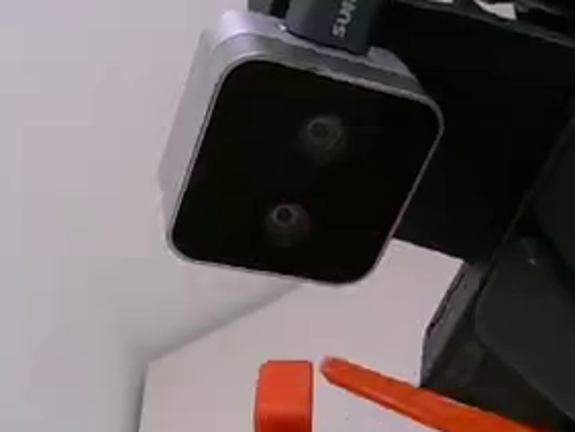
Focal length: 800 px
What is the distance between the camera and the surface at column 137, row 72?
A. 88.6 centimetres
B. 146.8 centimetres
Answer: A
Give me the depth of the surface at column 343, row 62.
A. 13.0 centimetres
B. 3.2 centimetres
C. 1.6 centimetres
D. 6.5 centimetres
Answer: A
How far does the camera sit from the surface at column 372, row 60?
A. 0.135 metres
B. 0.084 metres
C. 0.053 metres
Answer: A
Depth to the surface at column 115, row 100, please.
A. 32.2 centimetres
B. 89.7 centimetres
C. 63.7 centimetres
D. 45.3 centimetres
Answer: B
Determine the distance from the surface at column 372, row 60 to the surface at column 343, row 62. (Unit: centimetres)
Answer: 0.7 centimetres
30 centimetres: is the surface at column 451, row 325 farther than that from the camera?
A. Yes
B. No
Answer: B
